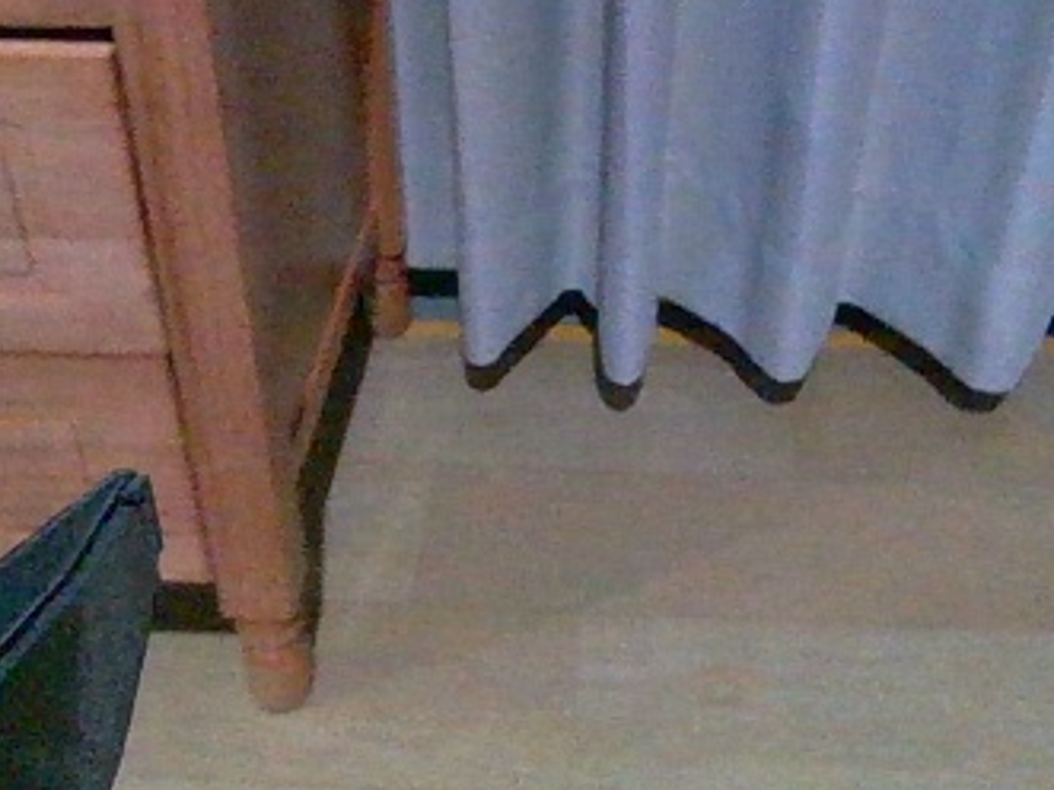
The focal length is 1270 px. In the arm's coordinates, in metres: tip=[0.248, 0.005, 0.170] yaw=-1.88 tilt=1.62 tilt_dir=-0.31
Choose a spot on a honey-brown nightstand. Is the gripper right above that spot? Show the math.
Honey-brown nightstand: at (227, 33)
Spot straight below the gripper: below the image
Error right in the image ≈ -0.142 m
Error up in the image ≈ 0.387 m
Image right, in the arm's axes = (cos(yaw), sin(yaw)) = (cos(-1.88), sin(-1.88)) = (-0.304, -0.953)
Image up, in the arm's axes = (-sin(yaw), cos(yaw)) = (0.953, -0.304)
Move = error right × image right + error up × image up = -0.142 × (-0.304, -0.953) + 0.387 × (0.953, -0.304) = (0.412, 0.018) m
Goal = tip + move = (0.248, 0.005) + (0.412, 0.018) = (0.660, 0.023) m
Length of the move = √(0.412² + 0.018²) = 0.412 m
Lined up (within 0.02 m)? 0.412 ≥ 0.02, so no
